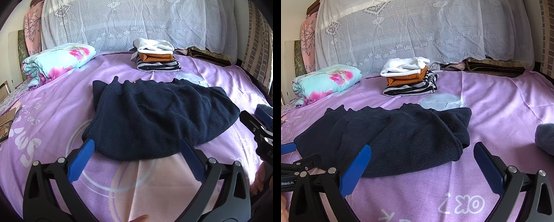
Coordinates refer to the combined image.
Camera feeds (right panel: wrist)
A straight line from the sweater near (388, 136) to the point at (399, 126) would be 3 centimeters long.
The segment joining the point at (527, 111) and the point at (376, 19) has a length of 102 centimeters.
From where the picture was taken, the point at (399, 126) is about 23 centimeters away.
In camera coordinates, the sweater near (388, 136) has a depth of 21 centimeters.
